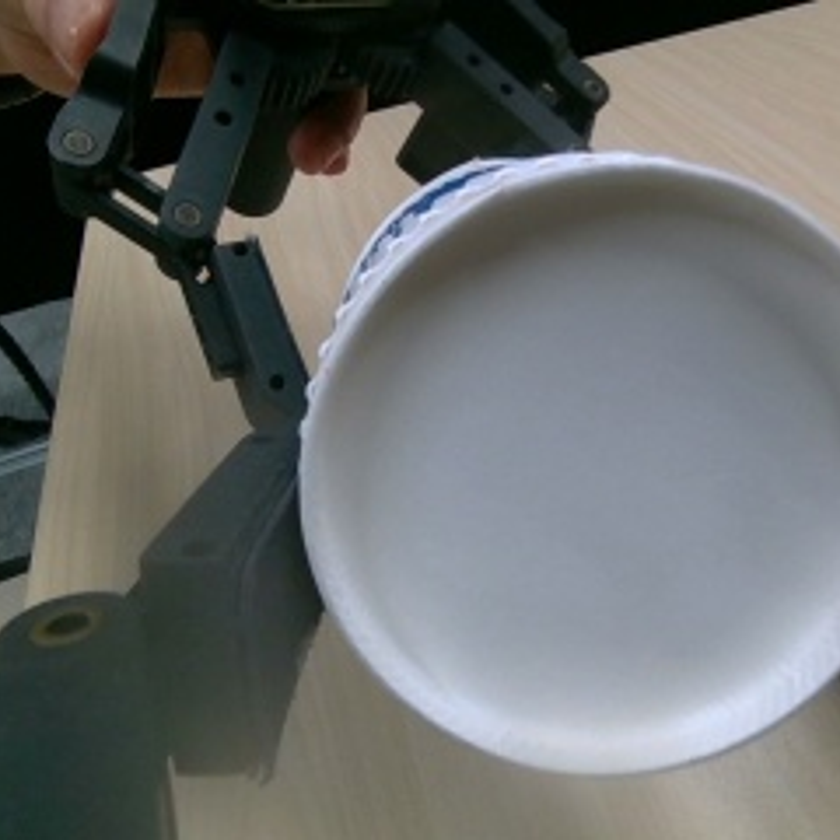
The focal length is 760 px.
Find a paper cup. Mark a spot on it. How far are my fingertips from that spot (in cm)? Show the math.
Where the fingertips would meet: at (555, 463), depth ≈ 11.2 cm
Paper cup: at (617, 428), depth ≈ 7.6 cm
Forward = object depth − fingertip depth = 7.6 − 11.2 = -3.6 cm
Right of the fingertips ≈ 0.3 cm
Down from the fingertips ≈ -0.6 cm
Straight-line distance = √(forward² + right² + down²) = √((-3.6)² + 0.3² + (-0.6)²) = 3.7 cm
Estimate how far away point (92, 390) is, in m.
0.326
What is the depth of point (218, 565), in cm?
6.7
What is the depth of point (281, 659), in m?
0.076
